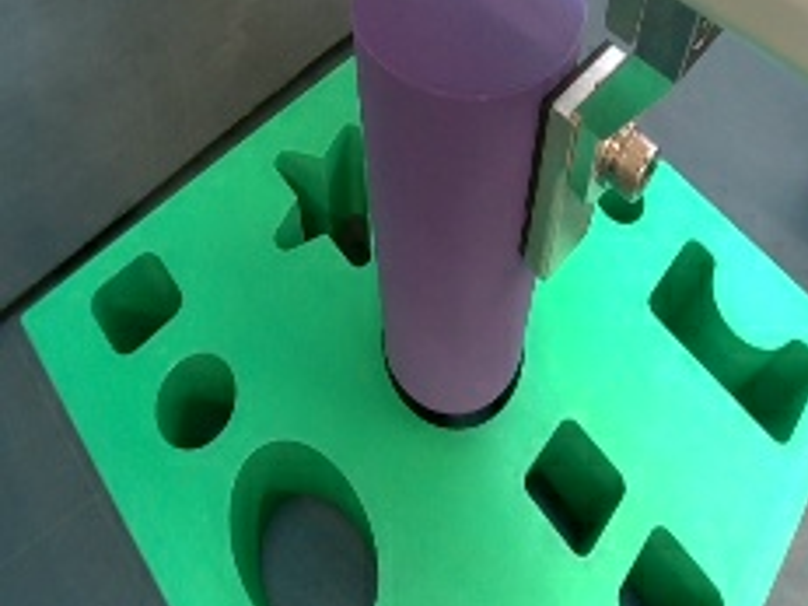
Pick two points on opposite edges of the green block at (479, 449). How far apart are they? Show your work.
Actual size ≈ 26.9 cm
Edge pixels: (36, 307), (785, 548)
Size in pixels = sqrt((785 - 36)^2 + (548 - 307)^2) = 787 px
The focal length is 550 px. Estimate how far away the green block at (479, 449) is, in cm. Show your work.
Distance = focal length * actual size / size in pixels = 550 * 26.9 / 787 = 18.8 cm
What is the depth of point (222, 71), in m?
0.28
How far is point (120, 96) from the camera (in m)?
0.26
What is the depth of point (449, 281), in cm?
13.3
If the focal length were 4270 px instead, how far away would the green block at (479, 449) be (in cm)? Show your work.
Distance = focal length * actual size / size in pixels = 4270 * 26.9 / 787 = 146.0 cm
